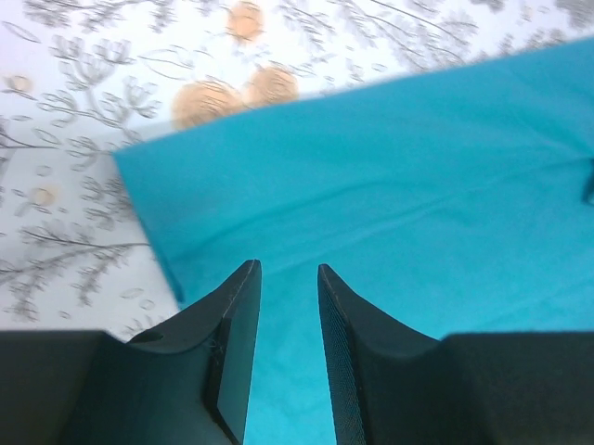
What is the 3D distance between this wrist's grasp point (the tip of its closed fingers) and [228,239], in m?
0.080

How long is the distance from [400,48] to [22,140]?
0.223 m

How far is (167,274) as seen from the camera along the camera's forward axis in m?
0.214

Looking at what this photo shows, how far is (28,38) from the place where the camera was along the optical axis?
0.169m

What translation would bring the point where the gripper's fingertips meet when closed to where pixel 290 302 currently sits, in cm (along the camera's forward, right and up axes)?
(9.6, 0.2, -3.4)

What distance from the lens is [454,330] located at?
0.305 meters

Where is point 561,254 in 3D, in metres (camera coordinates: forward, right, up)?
(0.332, 0.251, -0.026)

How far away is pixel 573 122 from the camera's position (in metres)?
0.294

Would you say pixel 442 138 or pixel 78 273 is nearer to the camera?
pixel 78 273

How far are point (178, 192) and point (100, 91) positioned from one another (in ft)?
0.208

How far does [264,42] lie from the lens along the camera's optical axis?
20.5 centimetres

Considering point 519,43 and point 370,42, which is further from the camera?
point 519,43

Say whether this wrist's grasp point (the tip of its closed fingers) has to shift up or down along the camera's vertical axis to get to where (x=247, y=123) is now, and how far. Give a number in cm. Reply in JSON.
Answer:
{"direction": "up", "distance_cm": 7.6}

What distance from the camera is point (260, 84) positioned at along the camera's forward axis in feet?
0.687

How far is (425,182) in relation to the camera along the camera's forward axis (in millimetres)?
257

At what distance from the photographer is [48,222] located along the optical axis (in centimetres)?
18.9

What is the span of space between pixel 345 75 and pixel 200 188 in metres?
0.114

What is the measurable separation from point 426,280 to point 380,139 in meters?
0.119

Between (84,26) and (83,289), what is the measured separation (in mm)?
137

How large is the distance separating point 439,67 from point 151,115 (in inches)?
7.49

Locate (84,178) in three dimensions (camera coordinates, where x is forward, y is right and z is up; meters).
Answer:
(0.190, -0.108, 0.025)

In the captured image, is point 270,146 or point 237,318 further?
point 270,146

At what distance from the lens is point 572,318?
0.360 m

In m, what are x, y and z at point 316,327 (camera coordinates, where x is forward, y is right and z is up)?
(0.256, 0.019, -0.072)

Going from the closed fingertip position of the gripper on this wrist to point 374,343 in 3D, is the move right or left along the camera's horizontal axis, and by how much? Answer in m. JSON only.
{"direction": "right", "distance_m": 0.017}

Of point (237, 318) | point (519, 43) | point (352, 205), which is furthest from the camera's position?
point (519, 43)

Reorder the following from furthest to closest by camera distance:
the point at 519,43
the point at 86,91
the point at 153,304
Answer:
the point at 519,43 → the point at 153,304 → the point at 86,91
